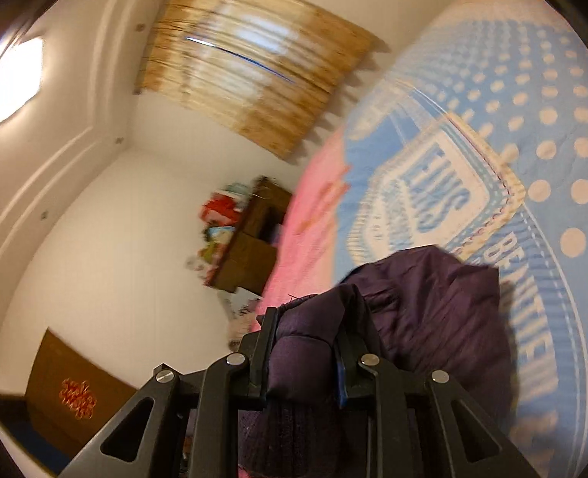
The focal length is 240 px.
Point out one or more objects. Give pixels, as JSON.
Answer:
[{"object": "purple jacket", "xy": [431, 303]}]

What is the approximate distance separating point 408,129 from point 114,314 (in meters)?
2.213

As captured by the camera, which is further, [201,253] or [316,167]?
[201,253]

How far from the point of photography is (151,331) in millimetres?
1576

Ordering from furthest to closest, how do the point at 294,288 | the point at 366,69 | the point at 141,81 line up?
1. the point at 141,81
2. the point at 366,69
3. the point at 294,288

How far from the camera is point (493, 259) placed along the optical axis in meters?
0.170

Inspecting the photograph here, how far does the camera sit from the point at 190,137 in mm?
2211

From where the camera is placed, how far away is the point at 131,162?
2.267 m

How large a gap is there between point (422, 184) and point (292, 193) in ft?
7.265

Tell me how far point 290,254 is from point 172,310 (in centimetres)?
153.6

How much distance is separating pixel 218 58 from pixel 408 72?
1.706m

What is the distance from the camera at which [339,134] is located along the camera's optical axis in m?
1.084

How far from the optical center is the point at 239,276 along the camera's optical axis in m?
1.837

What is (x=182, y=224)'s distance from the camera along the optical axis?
223.8 cm

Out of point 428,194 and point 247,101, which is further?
point 247,101

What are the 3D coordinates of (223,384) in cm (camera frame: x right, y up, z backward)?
(-2.2, -4.4, -6.0)

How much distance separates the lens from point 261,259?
1.852 m

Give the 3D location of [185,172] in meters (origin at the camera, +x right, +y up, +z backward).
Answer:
(-1.313, 0.823, -2.570)
